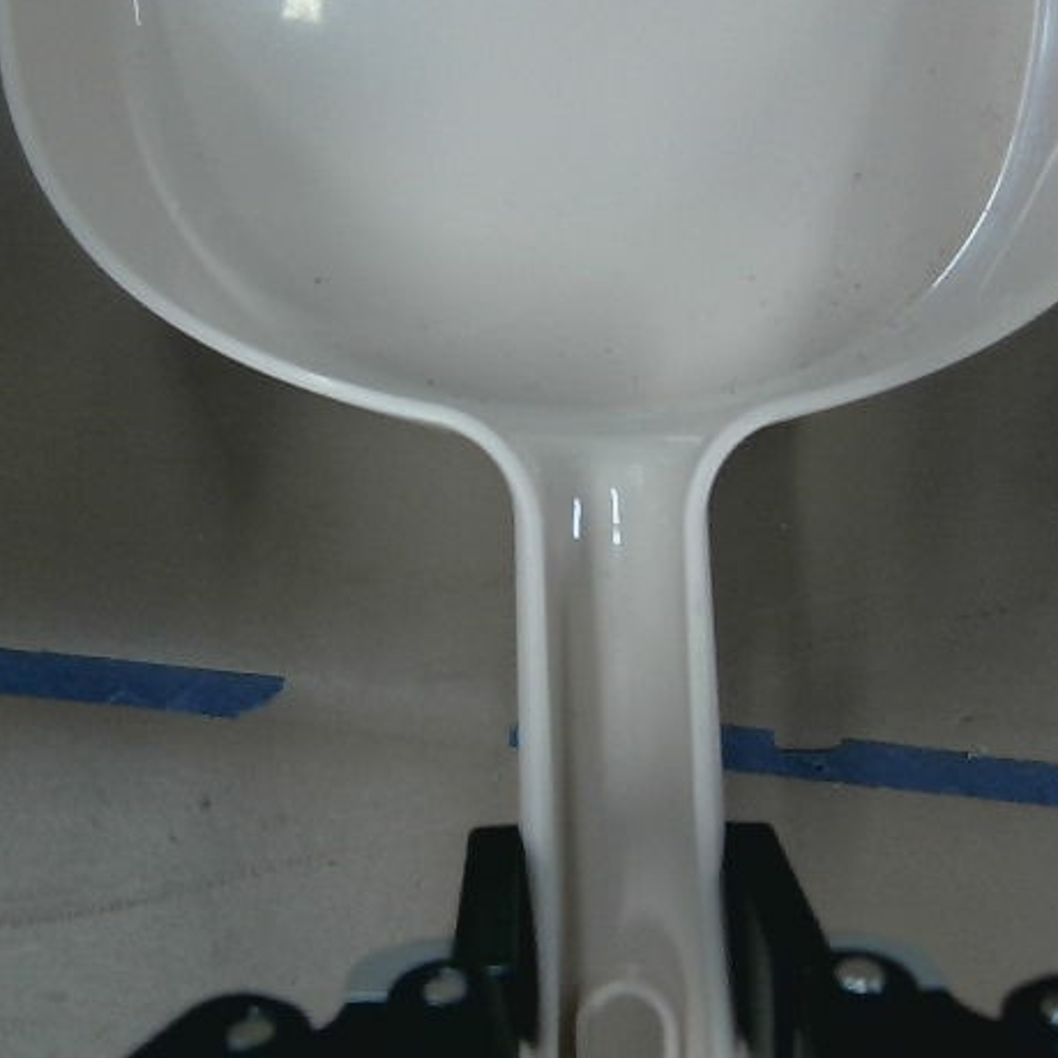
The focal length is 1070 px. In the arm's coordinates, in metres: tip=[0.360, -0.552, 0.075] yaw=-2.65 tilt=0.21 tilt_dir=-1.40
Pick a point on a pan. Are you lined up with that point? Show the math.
Pan: pixel (607, 160)
Where the gripper would land: (618, 890)
Error right in the picture ≈ 0.009 m
Error up in the picture ≈ 0.139 m
Picture right, in the arm's axes = (cos(yaw), sin(yaw)) = (cos(-2.65), sin(-2.65)) = (-0.882, -0.472)
Picture up, in the arm's axes = (-sin(yaw), cos(yaw)) = (0.472, -0.882)
Move = error right * picture right + error up * picture up = 0.009 * (-0.882, -0.472) + 0.139 * (0.472, -0.882) = (0.058, -0.127) m
Goal = tip + move = (0.360, -0.552) + (0.058, -0.127) = (0.418, -0.679) m
Distance to move = sqrt(0.058^2 + (-0.127)^2) = 0.140 m
Lined up (within 0.02 m)? 0.140 >= 0.02, so no
